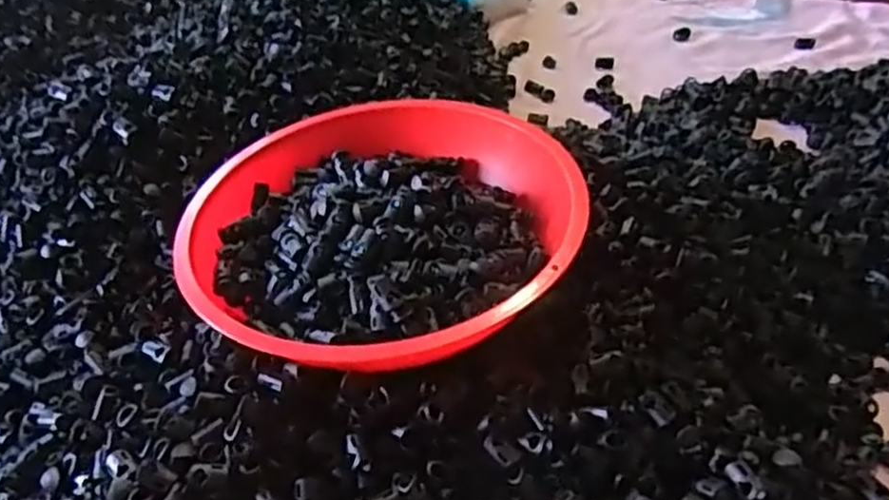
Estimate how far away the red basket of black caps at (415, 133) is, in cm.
47.3
